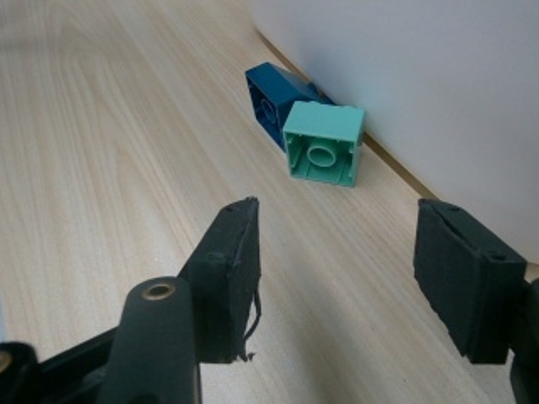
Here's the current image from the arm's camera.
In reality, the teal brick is 3.2 cm wide.
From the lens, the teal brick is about 15.1 cm away.
